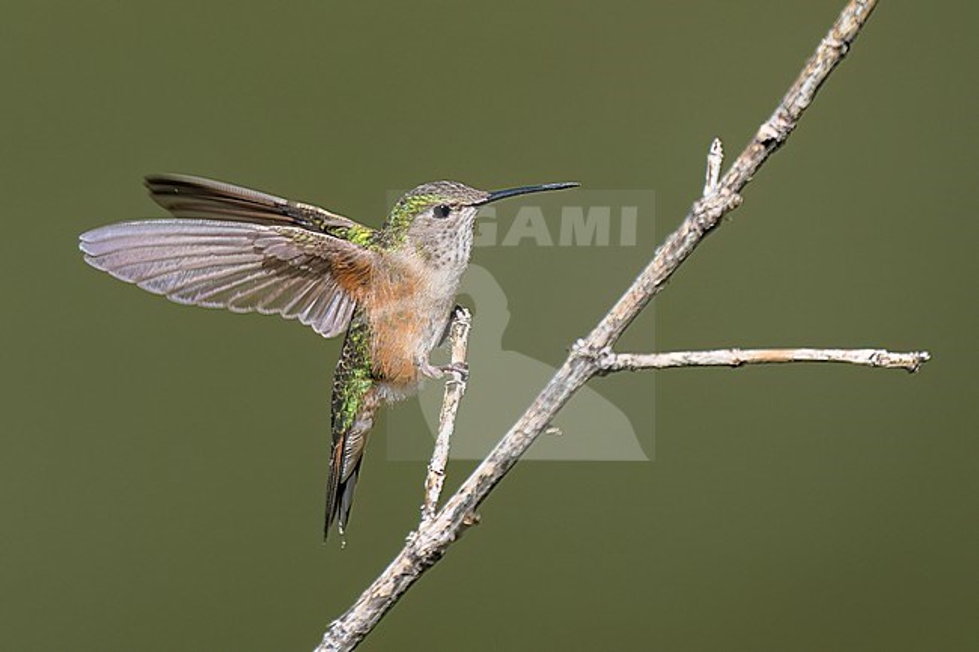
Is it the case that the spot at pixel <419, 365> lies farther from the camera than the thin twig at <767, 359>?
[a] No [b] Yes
b
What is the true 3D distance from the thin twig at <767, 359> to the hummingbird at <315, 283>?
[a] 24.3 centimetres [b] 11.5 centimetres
b
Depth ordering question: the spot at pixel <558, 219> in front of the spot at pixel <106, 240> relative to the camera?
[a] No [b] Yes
a
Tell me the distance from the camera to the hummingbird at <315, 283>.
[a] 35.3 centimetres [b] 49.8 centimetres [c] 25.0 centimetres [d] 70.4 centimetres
a
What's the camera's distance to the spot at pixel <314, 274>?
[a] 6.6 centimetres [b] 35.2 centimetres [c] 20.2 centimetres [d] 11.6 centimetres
b
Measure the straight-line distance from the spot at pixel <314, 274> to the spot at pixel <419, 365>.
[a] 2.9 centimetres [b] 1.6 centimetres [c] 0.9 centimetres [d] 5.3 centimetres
a
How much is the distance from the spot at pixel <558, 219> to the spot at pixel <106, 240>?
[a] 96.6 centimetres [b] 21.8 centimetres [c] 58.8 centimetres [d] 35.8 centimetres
b
